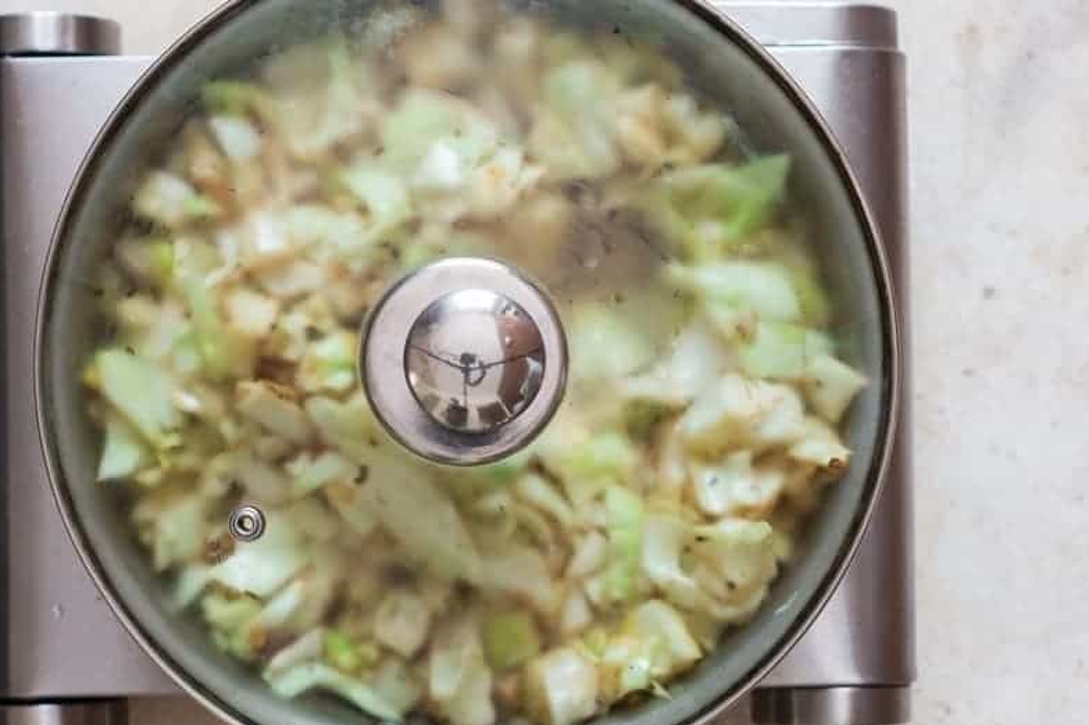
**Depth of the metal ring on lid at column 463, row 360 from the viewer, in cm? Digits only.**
73.7

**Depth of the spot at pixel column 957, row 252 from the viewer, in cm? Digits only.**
95.0

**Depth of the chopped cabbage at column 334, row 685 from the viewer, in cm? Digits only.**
78.0

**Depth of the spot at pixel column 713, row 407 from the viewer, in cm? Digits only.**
77.1

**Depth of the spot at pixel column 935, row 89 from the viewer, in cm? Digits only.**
95.0

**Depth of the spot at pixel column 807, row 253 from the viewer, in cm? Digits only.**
78.1

